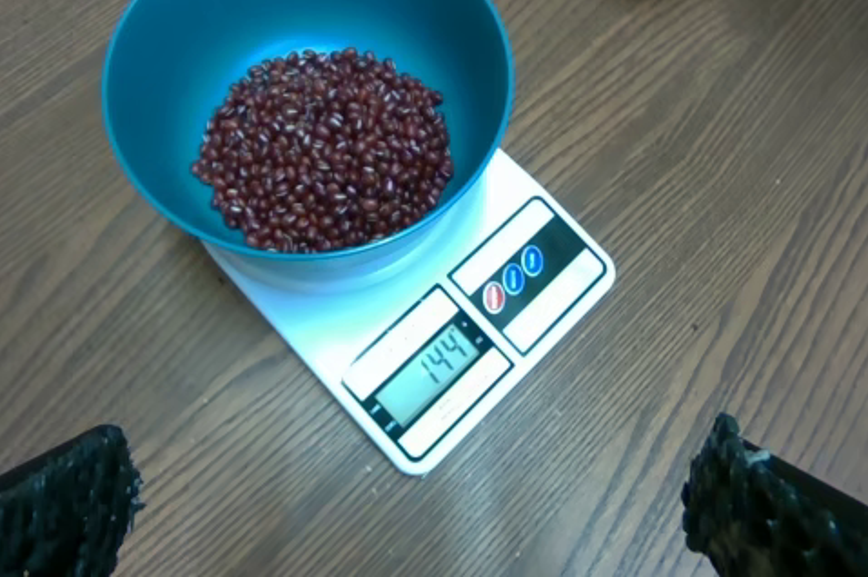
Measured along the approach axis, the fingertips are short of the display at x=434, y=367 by 16.3cm.
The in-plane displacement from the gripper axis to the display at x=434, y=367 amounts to 0.6cm right and 10.5cm down.
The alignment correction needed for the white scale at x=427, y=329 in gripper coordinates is 0.2cm right and 9.0cm down.
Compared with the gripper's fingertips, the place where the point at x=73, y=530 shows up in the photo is lower.
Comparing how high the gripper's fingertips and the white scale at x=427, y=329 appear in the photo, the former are lower.
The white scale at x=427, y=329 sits 19.7cm from the gripper's fingertips.
